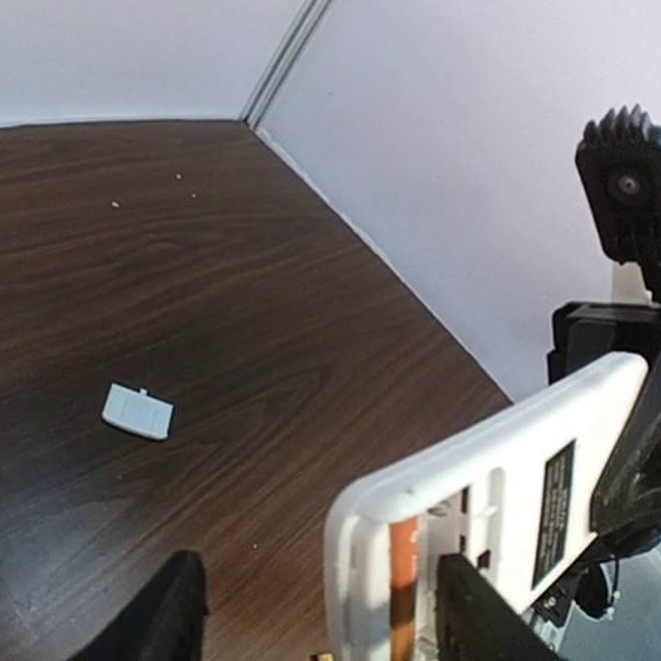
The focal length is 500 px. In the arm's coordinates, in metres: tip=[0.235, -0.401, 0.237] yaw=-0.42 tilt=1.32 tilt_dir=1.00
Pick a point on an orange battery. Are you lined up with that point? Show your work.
Orange battery: pixel (407, 530)
Where the gripper would land if lowered vertically: (321, 578)
Offset right in the image ≈ 0.000 m
Offset up in the image ≈ 0.000 m
Image right, in the arm's axes = (cos(yaw), sin(yaw)) = (cos(-0.42), sin(-0.42)) = (0.913, -0.408)
Image up, in the arm's axes = (-sin(yaw), cos(yaw)) = (0.408, 0.913)
Move = offset right · image right + offset up · image up = 0.000 · (0.913, -0.408) + 0.000 · (0.408, 0.913) = (0.000, 0.000) m
New position = tip + move = (0.235, -0.401) + (0.000, 0.000) = (0.235, -0.401) m
Distance to move = √(0.000² + 0.000²) = 0.000 m
Lined up (within 0.02 m)? 0.000 < 0.02, so yes
